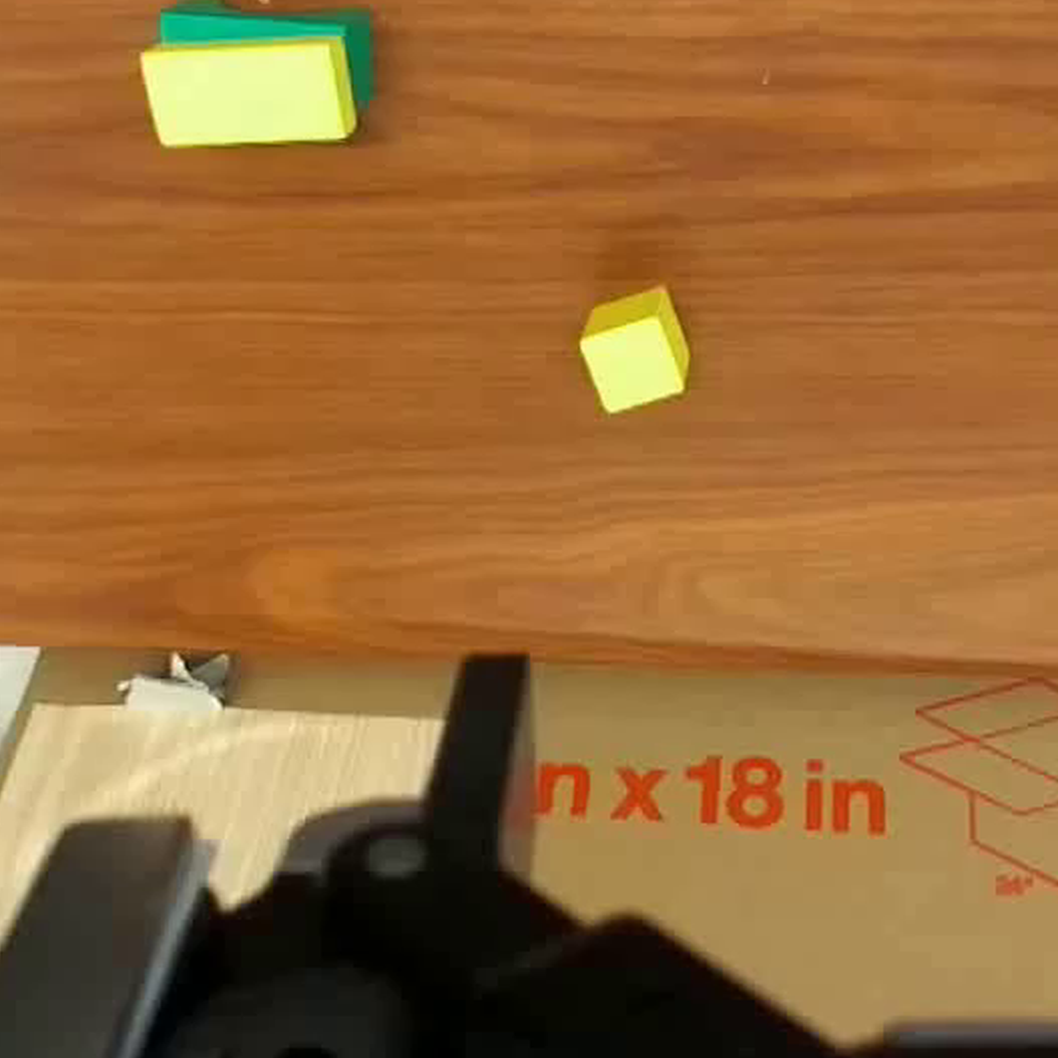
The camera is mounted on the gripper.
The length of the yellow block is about six centimetres.
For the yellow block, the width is three centimetres.
